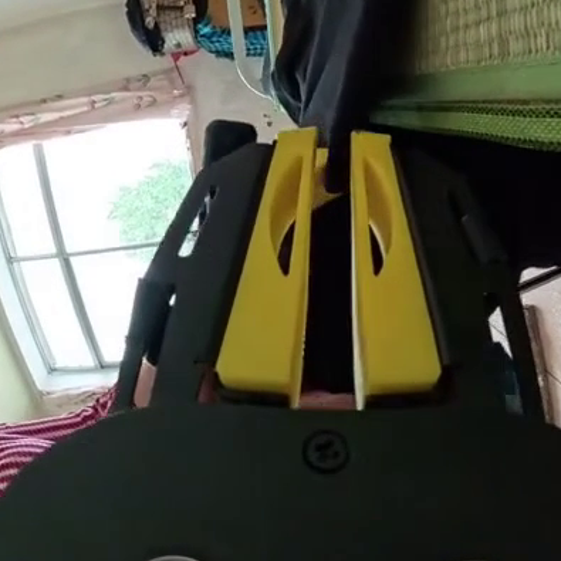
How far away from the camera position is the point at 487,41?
0.429 feet

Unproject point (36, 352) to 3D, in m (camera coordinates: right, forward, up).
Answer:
(-2.736, 4.241, -0.981)

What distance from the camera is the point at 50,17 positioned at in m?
2.543

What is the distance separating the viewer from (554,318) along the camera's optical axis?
1.019 m

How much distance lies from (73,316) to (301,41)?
445.6 centimetres

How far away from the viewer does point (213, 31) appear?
2179mm

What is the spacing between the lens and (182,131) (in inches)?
125.05

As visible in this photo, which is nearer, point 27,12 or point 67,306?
point 27,12

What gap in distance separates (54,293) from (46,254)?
43.8 cm

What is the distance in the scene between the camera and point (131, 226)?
3658mm

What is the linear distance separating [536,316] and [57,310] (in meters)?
4.399

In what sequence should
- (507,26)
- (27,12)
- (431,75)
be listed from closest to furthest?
(507,26)
(431,75)
(27,12)

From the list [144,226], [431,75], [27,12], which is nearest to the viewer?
[431,75]

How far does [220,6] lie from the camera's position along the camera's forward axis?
2.070 meters

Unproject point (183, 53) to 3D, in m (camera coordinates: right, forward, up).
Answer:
(-0.808, 2.730, 1.697)

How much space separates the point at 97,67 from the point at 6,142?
1.111 meters

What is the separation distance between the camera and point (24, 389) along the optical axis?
13.675 feet

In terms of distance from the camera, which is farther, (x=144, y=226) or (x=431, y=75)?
(x=144, y=226)

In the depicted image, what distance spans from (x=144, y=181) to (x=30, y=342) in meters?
2.391

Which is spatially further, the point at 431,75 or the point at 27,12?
the point at 27,12

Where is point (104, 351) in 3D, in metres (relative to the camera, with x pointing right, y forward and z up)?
(-1.942, 4.389, -0.873)

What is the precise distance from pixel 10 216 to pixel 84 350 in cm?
163.9

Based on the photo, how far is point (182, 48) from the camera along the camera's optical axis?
2.393 m
